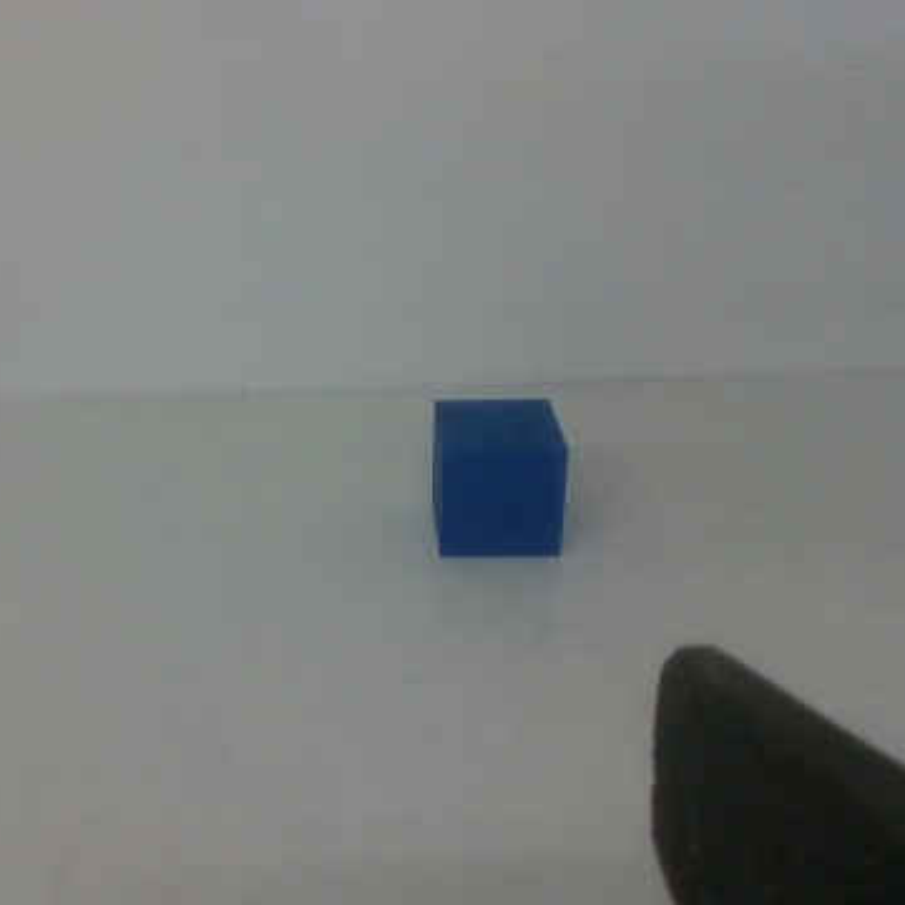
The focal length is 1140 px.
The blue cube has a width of 5.4 cm.
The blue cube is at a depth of 46.4 cm.
